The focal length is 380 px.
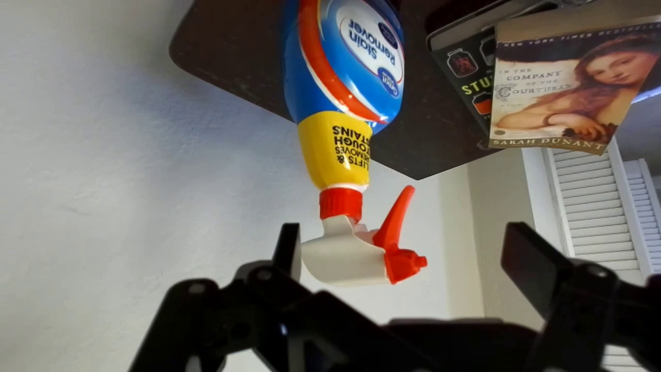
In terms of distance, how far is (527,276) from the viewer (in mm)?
140

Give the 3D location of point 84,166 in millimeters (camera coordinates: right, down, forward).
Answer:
(-386, -35, 589)

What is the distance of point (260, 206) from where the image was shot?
788 millimetres

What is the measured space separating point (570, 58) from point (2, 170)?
0.700m

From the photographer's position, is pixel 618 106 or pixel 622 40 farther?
pixel 618 106

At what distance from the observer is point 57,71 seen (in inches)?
23.57

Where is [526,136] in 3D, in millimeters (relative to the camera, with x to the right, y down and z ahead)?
(242, -65, 473)

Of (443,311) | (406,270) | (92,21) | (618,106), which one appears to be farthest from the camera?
(443,311)

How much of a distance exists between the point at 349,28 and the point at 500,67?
0.164 metres

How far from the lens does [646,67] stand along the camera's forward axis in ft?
1.126

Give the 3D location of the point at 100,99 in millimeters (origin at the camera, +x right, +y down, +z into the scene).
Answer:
(-386, -148, 631)

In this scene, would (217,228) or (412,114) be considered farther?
(217,228)

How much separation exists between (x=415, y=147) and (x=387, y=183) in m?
0.479

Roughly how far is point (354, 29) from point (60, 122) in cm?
52.1

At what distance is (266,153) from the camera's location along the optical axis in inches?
32.77

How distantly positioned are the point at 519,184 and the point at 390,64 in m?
1.211

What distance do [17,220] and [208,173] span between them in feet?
0.957

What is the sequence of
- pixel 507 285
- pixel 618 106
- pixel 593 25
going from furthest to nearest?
pixel 507 285 → pixel 618 106 → pixel 593 25

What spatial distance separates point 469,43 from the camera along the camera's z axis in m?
0.370

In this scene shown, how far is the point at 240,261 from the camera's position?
2.371 ft

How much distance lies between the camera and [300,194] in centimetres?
87.0

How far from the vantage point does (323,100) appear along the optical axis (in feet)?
0.921
